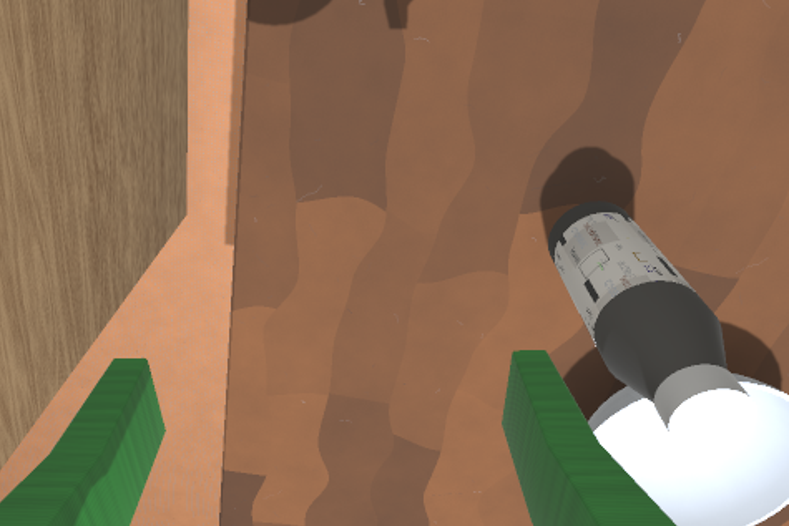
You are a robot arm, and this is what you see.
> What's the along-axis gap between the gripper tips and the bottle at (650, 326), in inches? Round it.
Approximately 3 in
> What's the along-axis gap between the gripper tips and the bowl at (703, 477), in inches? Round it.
Approximately 7 in
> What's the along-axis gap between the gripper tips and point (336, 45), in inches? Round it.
Approximately 8 in
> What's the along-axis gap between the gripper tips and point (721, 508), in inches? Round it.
Approximately 6 in
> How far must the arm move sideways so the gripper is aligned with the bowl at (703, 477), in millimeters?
247 mm right
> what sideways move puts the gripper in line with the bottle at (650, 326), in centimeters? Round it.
12 cm right
